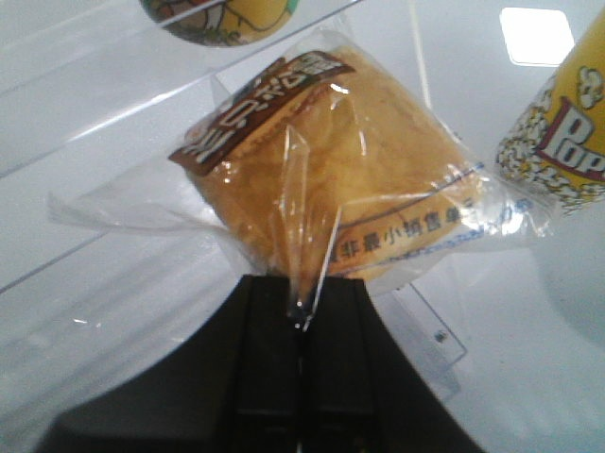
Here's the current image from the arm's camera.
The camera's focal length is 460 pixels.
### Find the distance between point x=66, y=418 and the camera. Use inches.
It's roughly 2.5 inches from the lens.

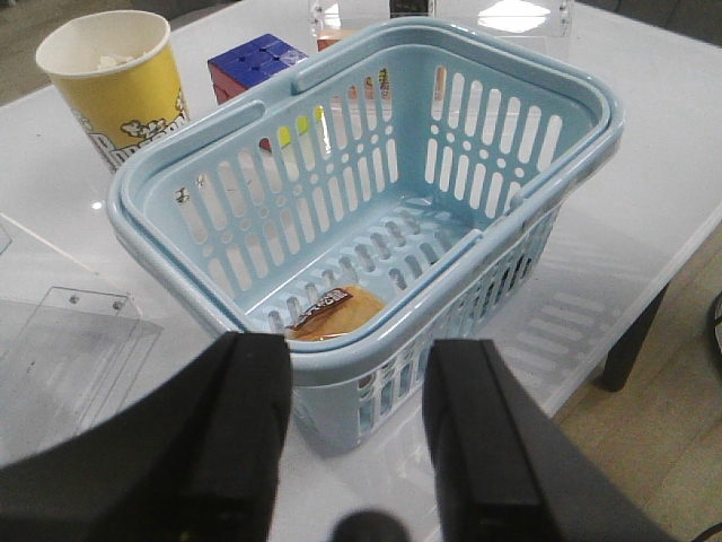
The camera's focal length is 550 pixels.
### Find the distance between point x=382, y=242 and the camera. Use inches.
It's roughly 21.5 inches from the lens.

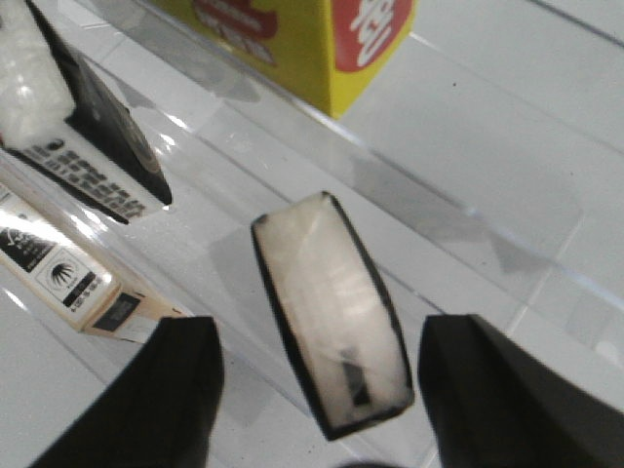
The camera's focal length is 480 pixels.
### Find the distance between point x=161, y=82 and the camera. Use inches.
It's roughly 12.2 inches from the lens.

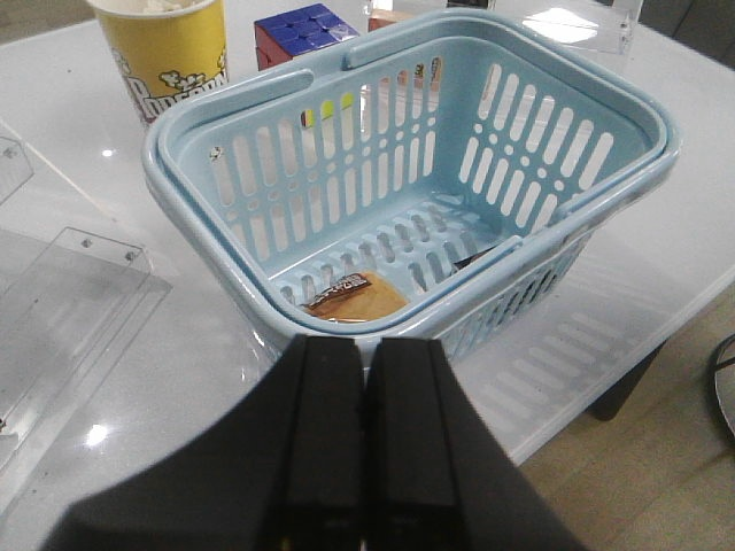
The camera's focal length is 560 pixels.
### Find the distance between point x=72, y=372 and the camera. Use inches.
It's roughly 17.6 inches from the lens.

